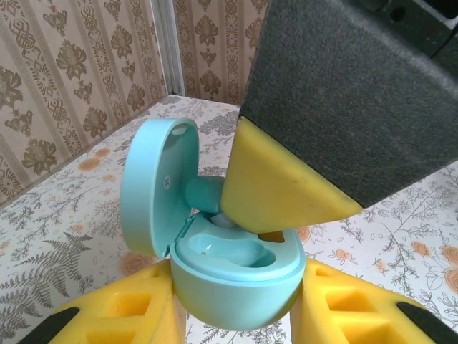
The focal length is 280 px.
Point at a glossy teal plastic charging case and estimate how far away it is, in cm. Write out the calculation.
Position in the image: (237, 279)
Edges: (129, 150), (282, 315)
Size in the image = √((282 - 129)² + (315 - 150)²) = 225 px
Actual size ≈ 5.6 cm
Distance from the camera = focal length · actual size / size in the image = 280 · 5.6 / 225 = 7.0 cm
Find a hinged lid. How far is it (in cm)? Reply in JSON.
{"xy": [161, 188], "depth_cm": 8.8}
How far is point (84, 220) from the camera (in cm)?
42.5
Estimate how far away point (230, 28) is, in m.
0.679
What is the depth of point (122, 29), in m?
0.632
